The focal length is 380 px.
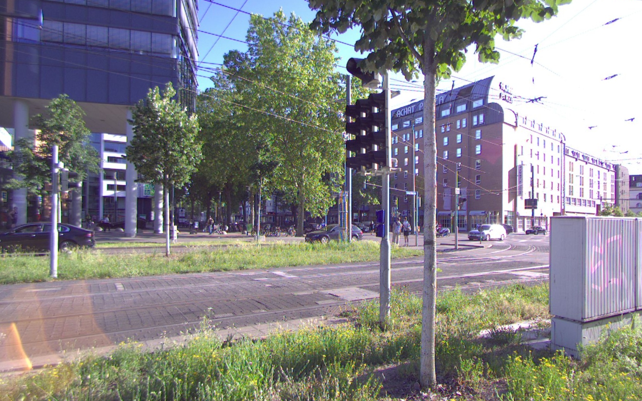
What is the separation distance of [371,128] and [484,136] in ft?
237

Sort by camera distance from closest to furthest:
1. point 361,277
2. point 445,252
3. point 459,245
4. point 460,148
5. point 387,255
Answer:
point 387,255 < point 361,277 < point 445,252 < point 459,245 < point 460,148

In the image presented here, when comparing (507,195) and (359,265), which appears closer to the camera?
(359,265)

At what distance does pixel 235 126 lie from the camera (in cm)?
3131

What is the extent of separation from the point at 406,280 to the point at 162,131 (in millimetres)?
10233

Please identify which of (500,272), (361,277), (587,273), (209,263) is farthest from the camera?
(209,263)

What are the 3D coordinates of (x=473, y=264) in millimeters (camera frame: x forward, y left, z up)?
(13674, -5583, -2241)

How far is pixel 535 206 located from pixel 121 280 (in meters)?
83.4

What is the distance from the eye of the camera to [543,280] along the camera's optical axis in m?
4.31

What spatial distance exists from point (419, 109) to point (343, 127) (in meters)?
2.96

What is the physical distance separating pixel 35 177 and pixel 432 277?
21778 millimetres

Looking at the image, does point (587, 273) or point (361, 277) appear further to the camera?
point (361, 277)

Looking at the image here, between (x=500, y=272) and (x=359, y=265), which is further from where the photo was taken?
(x=359, y=265)

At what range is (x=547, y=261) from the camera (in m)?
4.16

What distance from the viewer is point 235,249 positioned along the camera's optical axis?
16.7 m

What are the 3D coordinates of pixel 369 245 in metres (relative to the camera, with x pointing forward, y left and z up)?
(20.69, -2.70, -2.39)

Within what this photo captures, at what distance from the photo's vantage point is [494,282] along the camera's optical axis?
9907mm

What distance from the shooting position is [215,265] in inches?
487

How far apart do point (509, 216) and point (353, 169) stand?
7280 centimetres

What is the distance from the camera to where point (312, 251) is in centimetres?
1758

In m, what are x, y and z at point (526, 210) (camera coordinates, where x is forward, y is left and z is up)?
(73.25, -40.50, -1.92)

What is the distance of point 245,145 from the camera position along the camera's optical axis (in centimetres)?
3197

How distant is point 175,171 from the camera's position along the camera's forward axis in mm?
14458
